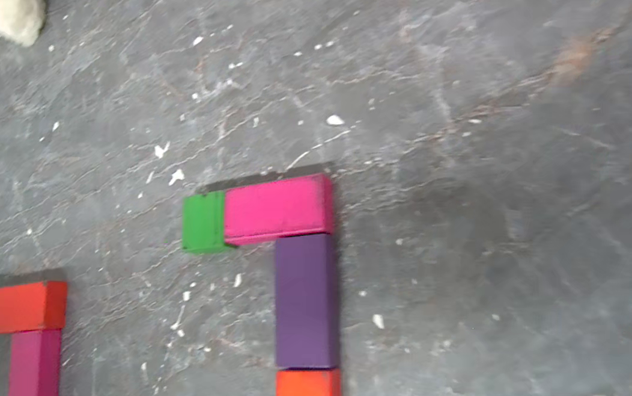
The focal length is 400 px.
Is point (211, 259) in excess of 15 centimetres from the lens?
yes
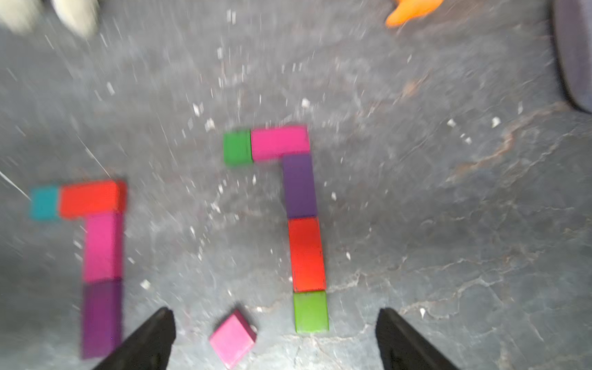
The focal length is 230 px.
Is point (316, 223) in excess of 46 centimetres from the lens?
no
